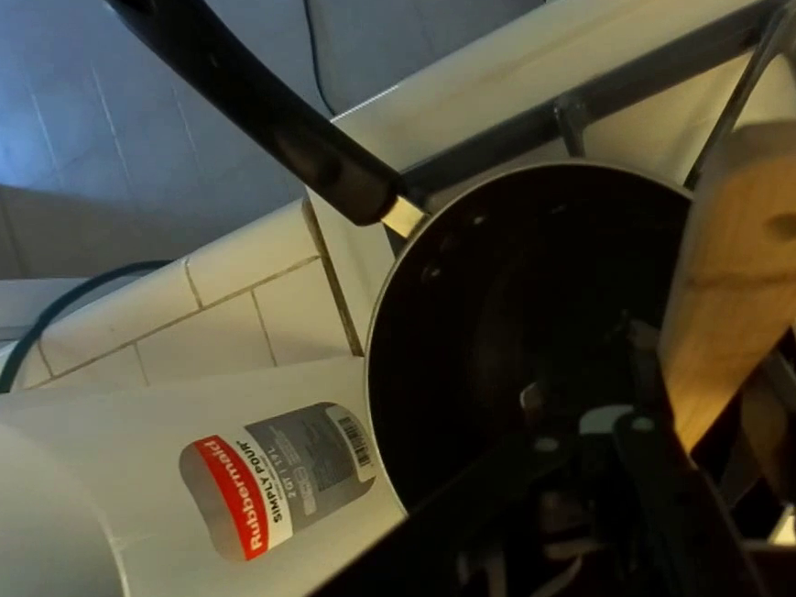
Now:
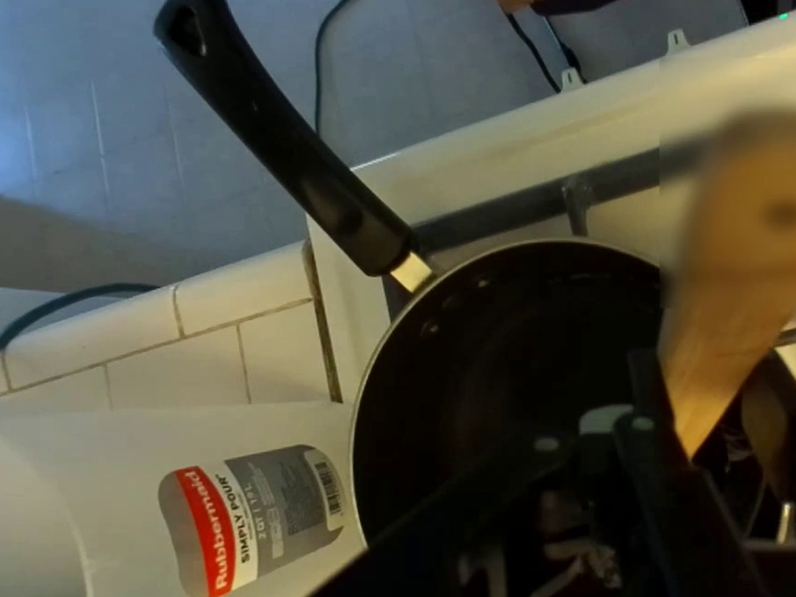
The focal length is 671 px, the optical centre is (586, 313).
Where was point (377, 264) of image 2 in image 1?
[365, 213]
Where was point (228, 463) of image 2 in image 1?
[248, 429]
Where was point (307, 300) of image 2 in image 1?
[314, 257]
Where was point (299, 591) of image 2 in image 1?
[339, 544]
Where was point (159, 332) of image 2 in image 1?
[180, 306]
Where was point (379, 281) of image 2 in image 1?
[381, 229]
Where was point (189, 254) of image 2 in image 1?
[214, 224]
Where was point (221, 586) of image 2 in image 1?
[256, 547]
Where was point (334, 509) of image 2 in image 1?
[364, 461]
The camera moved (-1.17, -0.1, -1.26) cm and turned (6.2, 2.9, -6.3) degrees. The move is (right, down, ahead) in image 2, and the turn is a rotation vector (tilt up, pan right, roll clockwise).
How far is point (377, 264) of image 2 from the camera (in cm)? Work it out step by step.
In image 1: (365, 213)
Lens distortion: small
Without the rotation = (365, 213) rotated by (-6.2, -2.9, 6.3) degrees = (338, 260)
Shift in x = 338 − 377 = -39 px
Pixels from centre = 338 − 586 = -248 px
Depth = (focal length × move right − pixels from centre × move ahead) ÷ shift = (671 × (-1.17) − (-248) × (-1.26)) ÷ (-39) = (-785.07 − 312.48) ÷ (-39) = -1097.55 ÷ (-39) = 28.1 cm
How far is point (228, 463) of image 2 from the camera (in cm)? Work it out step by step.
In image 1: (248, 429)
Lens distortion: small
Without the rotation = (248, 429) rotated by (-6.2, -2.9, 6.3) degrees = (181, 468)
Shift in x = 181 − 228 = -47 px
Pixels from centre = 181 − 586 = -405 px
Depth = (focal length × move right − pixels from centre × move ahead) ÷ shift = (671 × (-1.17) − (-405) × (-1.26)) ÷ (-47) = (-785.07 − 510.3) ÷ (-47) = -1295.37 ÷ (-47) = 27.6 cm
